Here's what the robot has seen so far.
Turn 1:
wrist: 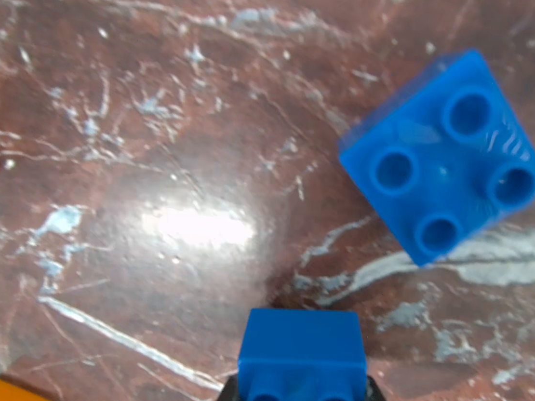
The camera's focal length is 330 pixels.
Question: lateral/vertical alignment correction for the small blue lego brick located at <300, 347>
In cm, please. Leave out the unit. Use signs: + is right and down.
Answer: (0.0, -2.0)

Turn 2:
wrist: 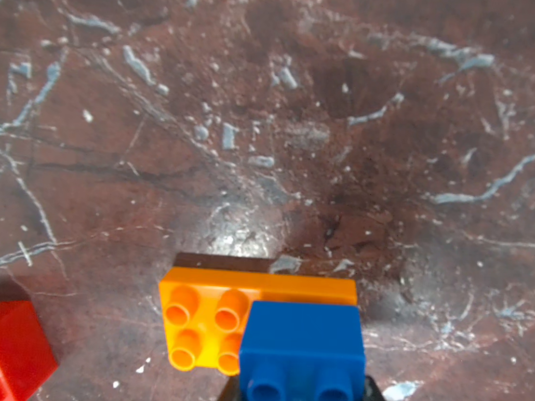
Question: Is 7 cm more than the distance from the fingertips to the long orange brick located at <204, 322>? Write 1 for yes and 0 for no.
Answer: 1

